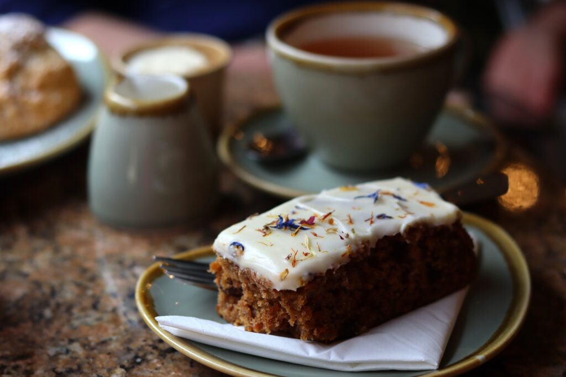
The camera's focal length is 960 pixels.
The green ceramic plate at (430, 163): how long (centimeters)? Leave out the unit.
15.6
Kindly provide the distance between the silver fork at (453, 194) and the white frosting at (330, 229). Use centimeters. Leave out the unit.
9.3
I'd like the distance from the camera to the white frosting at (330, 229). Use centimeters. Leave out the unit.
39.1
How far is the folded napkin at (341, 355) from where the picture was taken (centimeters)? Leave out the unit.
37.5
